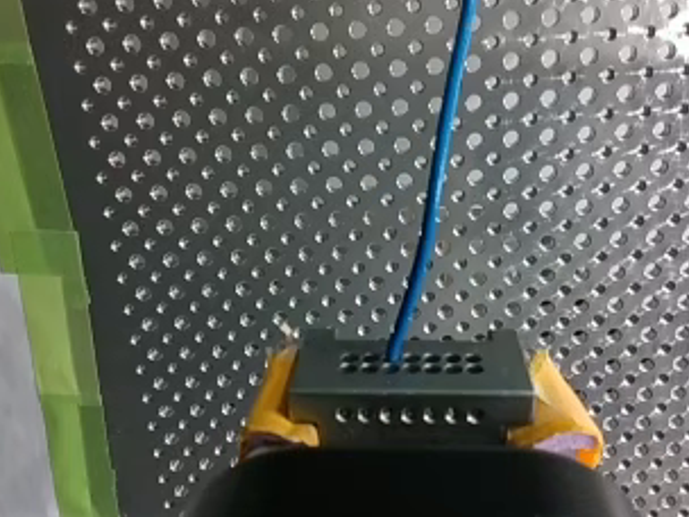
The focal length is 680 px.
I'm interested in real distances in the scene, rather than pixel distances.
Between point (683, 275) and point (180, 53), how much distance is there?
306mm

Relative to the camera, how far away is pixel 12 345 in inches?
17.41

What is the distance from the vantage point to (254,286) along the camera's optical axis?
1.349 feet

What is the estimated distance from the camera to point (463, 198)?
1.252 ft

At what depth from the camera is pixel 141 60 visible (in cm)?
37.8

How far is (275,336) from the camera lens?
0.420 meters

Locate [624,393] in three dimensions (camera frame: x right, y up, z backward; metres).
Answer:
(0.173, -0.083, -0.408)

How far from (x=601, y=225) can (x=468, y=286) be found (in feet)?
0.274

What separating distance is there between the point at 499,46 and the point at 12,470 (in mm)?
412

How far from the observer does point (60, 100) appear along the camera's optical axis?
38.9cm

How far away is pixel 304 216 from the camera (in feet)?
1.295

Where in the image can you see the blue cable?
[434,191]

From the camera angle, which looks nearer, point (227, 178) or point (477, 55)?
point (477, 55)

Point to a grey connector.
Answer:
(411, 384)

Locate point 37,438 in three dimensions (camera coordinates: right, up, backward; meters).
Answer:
(-0.199, -0.118, -0.462)

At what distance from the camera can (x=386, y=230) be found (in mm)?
392

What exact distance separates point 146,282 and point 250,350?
0.074 metres

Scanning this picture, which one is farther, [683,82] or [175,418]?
[175,418]
